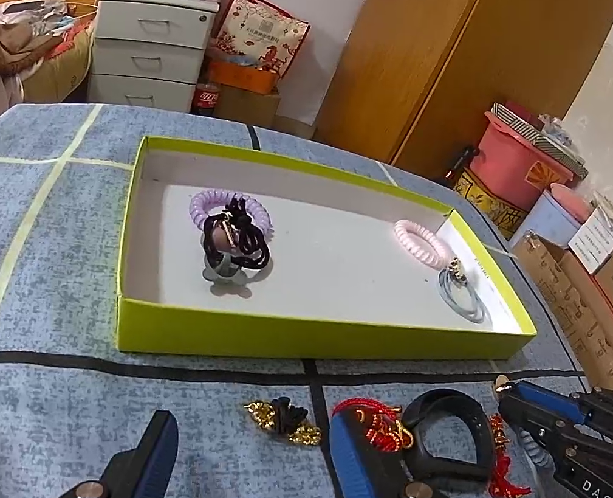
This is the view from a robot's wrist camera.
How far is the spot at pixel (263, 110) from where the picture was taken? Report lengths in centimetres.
155.0 centimetres
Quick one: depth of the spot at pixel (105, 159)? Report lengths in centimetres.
24.5 centimetres
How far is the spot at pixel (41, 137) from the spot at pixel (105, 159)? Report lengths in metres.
0.073 metres
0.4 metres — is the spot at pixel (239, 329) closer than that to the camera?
Yes
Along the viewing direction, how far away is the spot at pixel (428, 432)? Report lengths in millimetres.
173 millimetres
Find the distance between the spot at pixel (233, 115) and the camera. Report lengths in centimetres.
153.1 centimetres
